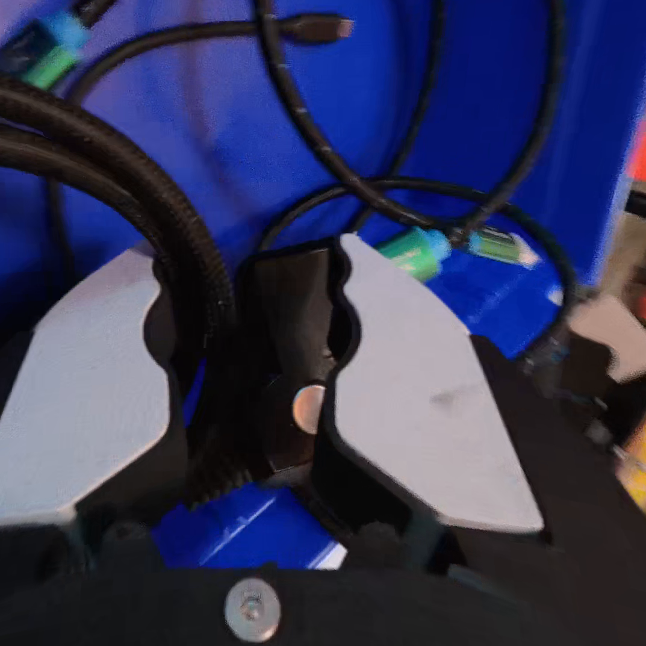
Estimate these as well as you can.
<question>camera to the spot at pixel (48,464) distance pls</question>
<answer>Around 6.6 cm.</answer>
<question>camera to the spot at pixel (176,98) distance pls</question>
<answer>Around 16.3 cm.</answer>
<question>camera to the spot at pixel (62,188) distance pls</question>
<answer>Around 14.7 cm.</answer>
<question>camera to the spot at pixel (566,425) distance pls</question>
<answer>Around 8.3 cm.</answer>
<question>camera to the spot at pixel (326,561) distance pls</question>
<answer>Around 17.4 cm.</answer>
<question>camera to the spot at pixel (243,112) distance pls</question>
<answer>Around 18.6 cm.</answer>
